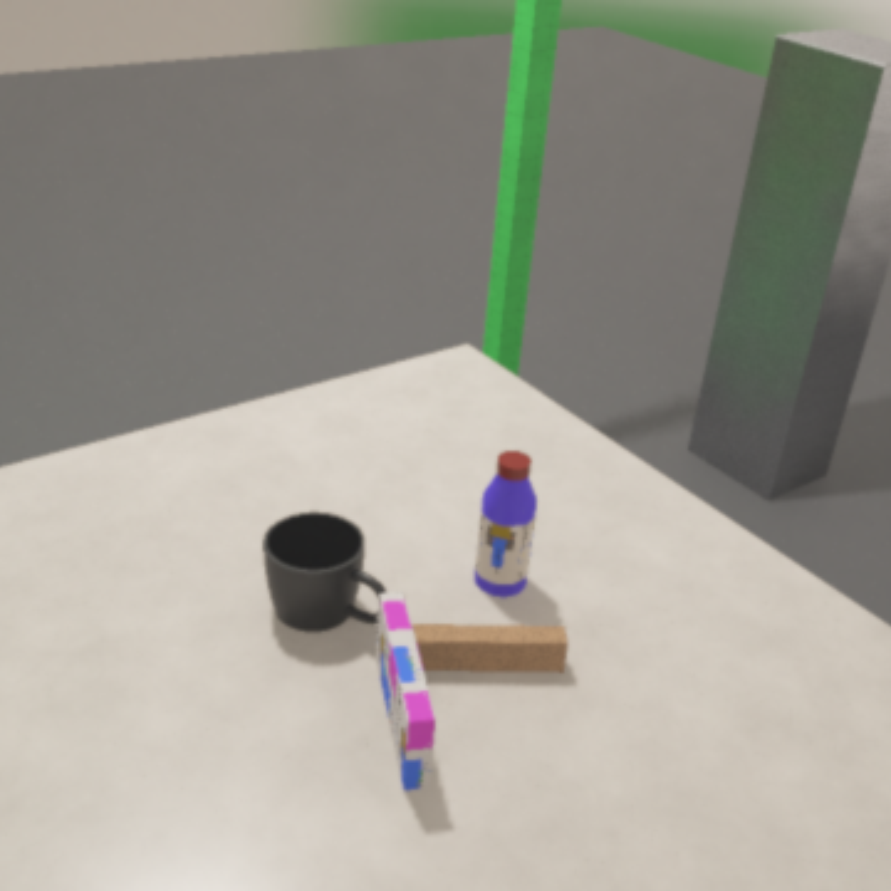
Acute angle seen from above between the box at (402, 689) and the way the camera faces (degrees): 14°
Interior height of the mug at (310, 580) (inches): 3 inches
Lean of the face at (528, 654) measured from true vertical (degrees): 3°
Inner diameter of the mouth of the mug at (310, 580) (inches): 3 inches
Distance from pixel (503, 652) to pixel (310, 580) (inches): 7 inches
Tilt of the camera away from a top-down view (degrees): 58°
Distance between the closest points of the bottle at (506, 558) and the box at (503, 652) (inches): 3 inches
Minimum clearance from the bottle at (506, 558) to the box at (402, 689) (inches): 5 inches
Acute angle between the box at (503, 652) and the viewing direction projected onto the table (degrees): 85°
